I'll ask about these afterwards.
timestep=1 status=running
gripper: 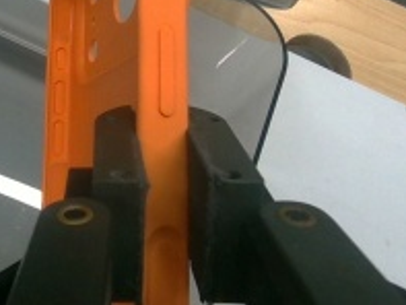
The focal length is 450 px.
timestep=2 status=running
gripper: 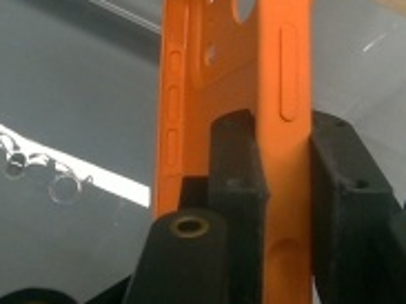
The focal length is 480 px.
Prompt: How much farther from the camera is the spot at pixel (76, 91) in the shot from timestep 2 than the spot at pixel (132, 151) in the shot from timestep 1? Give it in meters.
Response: 0.128 m

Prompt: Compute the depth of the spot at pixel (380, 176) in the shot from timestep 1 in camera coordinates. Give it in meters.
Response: 0.278 m

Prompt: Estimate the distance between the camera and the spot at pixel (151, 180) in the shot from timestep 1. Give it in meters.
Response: 0.090 m

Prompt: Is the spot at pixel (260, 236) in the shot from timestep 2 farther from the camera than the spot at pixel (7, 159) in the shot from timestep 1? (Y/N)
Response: N

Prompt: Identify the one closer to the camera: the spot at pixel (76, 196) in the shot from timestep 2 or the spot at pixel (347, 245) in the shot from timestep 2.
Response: The spot at pixel (347, 245) in the shot from timestep 2

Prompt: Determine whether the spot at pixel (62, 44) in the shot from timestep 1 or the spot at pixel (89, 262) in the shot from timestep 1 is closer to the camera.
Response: The spot at pixel (89, 262) in the shot from timestep 1

